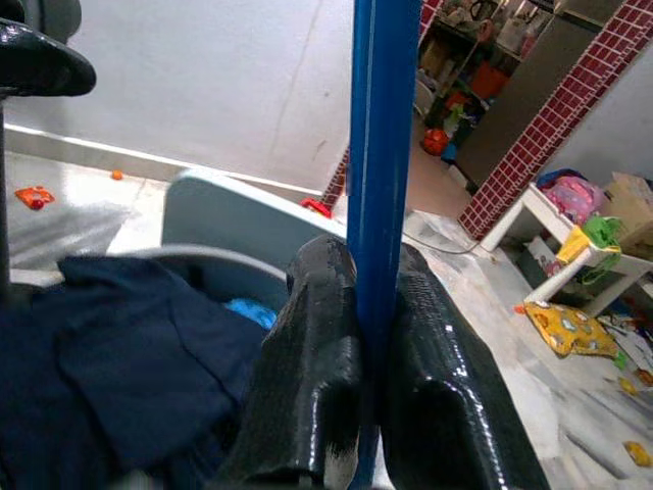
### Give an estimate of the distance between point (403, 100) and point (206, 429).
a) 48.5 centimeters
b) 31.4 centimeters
b

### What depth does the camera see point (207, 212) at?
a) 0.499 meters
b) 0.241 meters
a

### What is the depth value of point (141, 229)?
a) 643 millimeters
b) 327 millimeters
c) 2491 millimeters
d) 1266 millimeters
d

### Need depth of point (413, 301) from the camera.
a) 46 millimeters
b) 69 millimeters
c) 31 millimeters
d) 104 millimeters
b

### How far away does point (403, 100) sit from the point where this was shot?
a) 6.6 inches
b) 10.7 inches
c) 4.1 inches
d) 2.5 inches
d

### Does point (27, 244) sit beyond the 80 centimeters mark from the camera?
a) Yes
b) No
a

